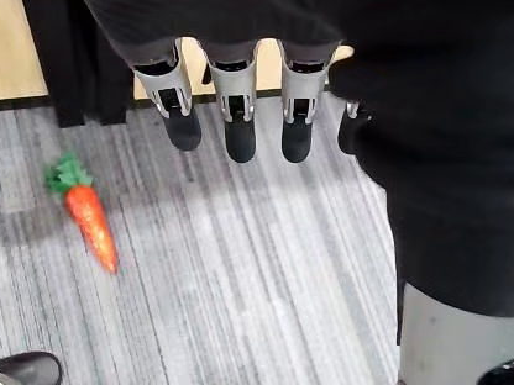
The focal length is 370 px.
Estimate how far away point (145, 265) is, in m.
0.626
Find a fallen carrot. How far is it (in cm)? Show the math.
Position in the image: (92, 217)
Edge pixels: (55, 162), (117, 253)
Apparent size = √((117 - 55)² + (253 - 162)²) = 110 px
Actual size ≈ 17.7 cm
Distance = focal length × actual size / apparent size = 370 × 17.7 / 110 = 59.5 cm
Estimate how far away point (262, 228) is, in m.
0.713
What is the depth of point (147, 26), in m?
0.087
